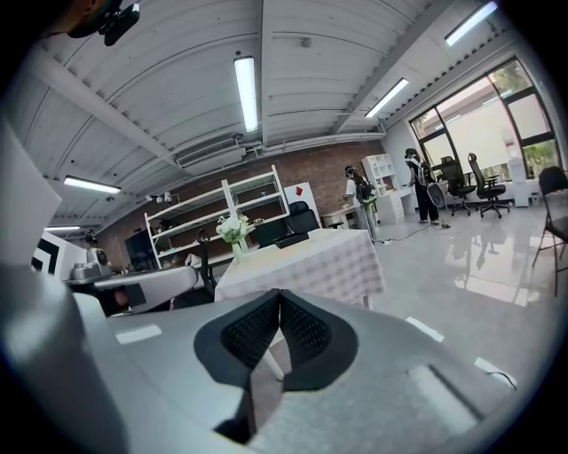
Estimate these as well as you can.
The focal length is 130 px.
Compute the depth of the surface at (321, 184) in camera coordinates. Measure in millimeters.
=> 3190 mm
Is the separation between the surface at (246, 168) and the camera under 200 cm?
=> no
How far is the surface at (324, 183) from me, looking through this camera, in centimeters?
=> 319.6 cm
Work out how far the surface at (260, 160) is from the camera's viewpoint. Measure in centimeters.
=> 306.4 cm
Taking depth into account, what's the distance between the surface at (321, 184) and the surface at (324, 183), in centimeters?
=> 7.8 cm
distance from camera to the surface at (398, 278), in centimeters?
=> 109.3 cm
